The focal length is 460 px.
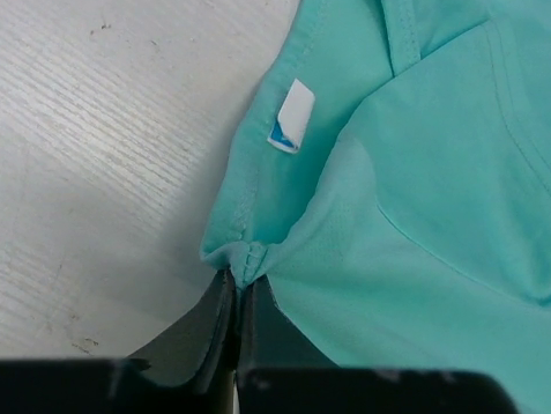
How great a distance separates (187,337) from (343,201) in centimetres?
11.6

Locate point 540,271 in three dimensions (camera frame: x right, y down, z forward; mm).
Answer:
(144, 35, 248)

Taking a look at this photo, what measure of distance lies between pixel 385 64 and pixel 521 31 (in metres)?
0.086

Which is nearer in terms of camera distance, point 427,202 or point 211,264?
point 211,264

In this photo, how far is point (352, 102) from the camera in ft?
0.698

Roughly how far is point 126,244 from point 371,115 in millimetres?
122

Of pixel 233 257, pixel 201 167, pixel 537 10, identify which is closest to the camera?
pixel 233 257

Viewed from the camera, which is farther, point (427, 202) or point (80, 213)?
point (427, 202)

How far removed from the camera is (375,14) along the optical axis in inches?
8.51

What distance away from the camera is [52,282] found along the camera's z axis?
0.169m

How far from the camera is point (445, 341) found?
0.226 metres

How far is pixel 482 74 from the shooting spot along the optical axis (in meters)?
0.233

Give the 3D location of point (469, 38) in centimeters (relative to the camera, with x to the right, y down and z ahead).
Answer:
(9.6, -8.3, 22.9)

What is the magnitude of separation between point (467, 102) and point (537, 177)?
0.061m

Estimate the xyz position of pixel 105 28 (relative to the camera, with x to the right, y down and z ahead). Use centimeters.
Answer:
(-6.5, -6.8, 17.4)

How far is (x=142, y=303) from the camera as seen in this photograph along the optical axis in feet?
0.599

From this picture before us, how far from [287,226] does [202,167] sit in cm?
4.4

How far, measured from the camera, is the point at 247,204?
0.622 feet

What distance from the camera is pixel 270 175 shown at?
19.7cm

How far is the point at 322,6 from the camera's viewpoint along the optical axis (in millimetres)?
207

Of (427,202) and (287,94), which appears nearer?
(287,94)

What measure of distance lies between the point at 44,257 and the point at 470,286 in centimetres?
19.7

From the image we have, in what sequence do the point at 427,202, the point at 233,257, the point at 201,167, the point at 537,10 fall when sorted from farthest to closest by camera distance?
1. the point at 537,10
2. the point at 427,202
3. the point at 201,167
4. the point at 233,257
